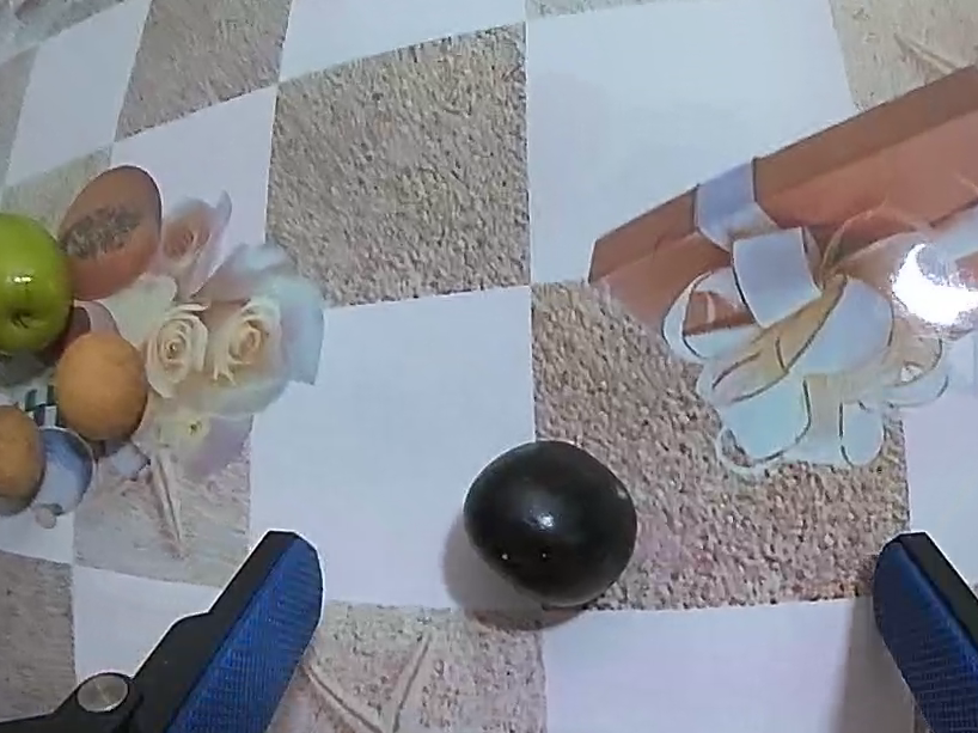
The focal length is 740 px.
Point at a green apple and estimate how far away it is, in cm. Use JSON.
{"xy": [7, 264], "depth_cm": 14.6}
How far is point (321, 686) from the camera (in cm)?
13.2
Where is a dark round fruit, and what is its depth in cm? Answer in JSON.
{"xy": [545, 512], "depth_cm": 10.7}
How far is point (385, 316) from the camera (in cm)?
14.6
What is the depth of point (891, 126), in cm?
13.1
